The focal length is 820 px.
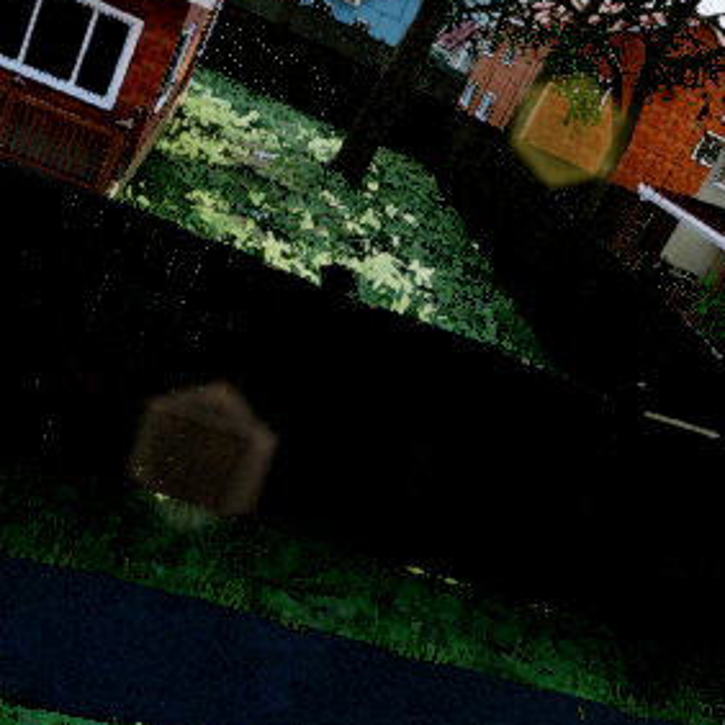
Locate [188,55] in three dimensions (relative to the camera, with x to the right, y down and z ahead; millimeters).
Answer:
(-3380, -6146, 15842)

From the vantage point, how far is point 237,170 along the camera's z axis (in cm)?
1796

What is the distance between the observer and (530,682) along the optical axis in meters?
7.71

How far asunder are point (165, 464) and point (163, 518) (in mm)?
458

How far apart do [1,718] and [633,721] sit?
544 cm

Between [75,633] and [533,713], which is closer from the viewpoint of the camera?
[75,633]

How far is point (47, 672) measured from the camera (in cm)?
580

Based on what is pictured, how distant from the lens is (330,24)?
159 ft

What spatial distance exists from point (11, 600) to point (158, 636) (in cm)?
105

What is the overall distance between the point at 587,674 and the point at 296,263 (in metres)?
8.04

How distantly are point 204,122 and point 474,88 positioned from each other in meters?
27.5

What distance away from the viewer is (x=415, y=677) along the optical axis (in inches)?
283

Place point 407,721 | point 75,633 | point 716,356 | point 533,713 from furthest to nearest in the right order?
point 716,356 > point 533,713 > point 407,721 > point 75,633

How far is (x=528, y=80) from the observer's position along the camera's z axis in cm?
3637

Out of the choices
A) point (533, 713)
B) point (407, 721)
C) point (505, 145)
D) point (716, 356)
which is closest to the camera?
point (407, 721)

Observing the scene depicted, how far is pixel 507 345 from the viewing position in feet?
50.7

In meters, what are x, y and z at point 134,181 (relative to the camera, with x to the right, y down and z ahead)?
(-3.88, -3.23, 14.20)

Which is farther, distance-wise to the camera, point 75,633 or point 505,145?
point 505,145

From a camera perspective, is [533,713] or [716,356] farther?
[716,356]

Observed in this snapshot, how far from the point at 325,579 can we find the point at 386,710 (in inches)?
52.5

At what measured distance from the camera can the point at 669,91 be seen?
3389cm

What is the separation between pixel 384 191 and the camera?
22.3m

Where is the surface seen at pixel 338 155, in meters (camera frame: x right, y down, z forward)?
(-0.60, -5.67, 21.61)
